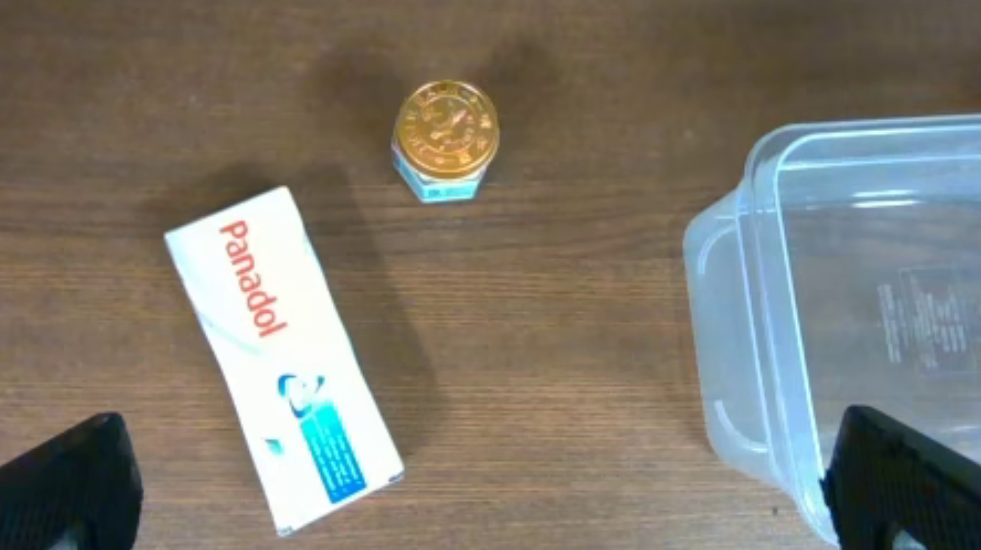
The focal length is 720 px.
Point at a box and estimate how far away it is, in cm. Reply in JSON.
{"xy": [323, 451], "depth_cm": 26.0}
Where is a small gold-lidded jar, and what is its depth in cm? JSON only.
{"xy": [447, 124], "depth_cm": 27.5}
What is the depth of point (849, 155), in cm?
25.7
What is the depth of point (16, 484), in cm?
7.2
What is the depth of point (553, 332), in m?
0.311
